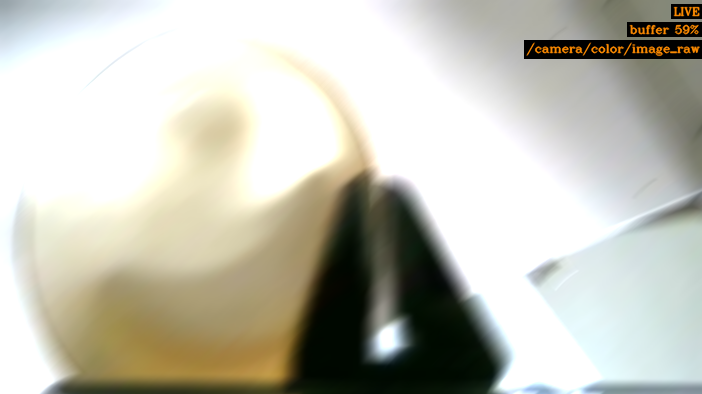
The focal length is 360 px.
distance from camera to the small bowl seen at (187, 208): 0.169 meters
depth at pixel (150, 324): 0.157 meters
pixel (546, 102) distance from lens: 0.160 meters
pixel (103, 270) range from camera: 0.161 meters
